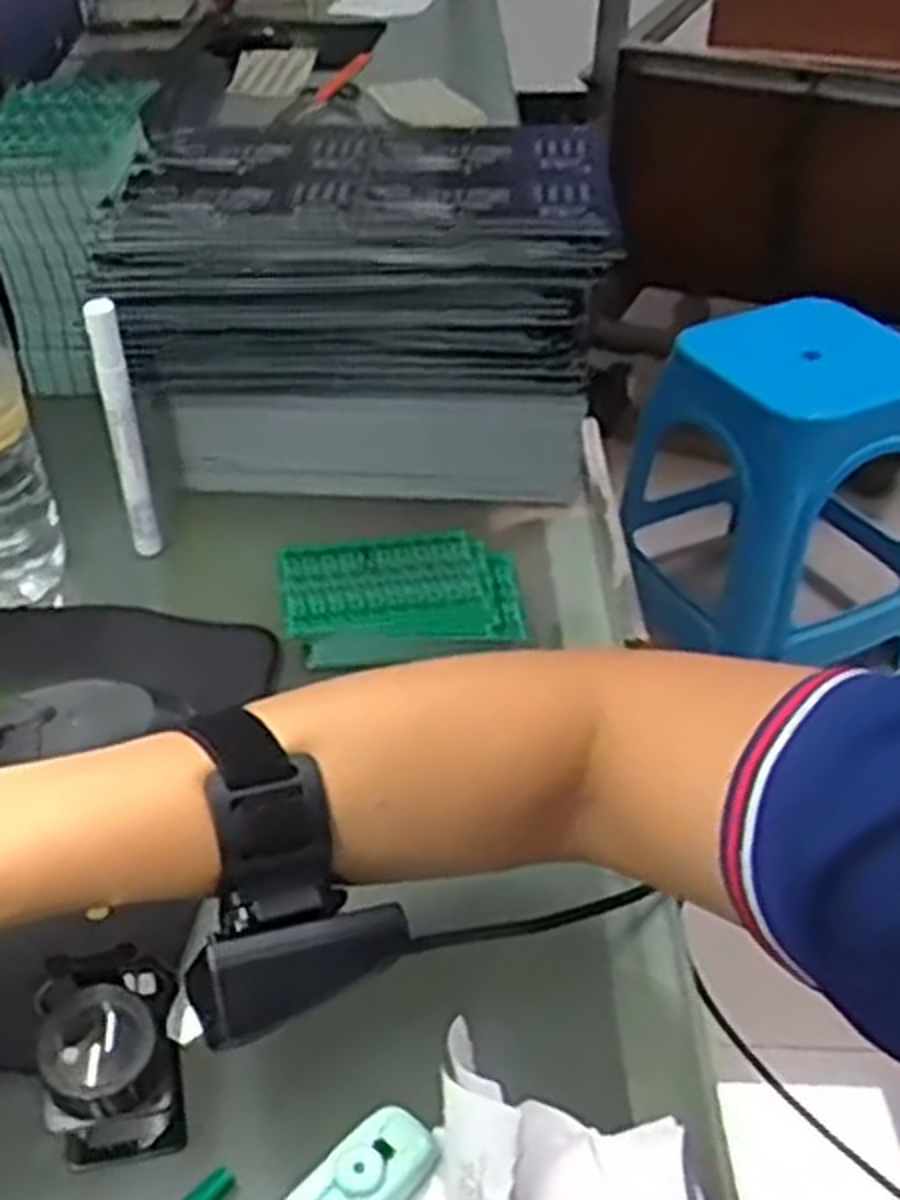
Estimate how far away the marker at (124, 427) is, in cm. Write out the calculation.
Edge pixels: (94, 298), (152, 558)
Physical size across the view ≈ 13.9 cm
Size in pixels = √((152 - 94)² + (558 - 298)²) = 266 px
Focal length ≈ 1140 px
Depth = focal length · physical size / size in pixels = 1140 · 13.9 / 266 = 59.6 cm
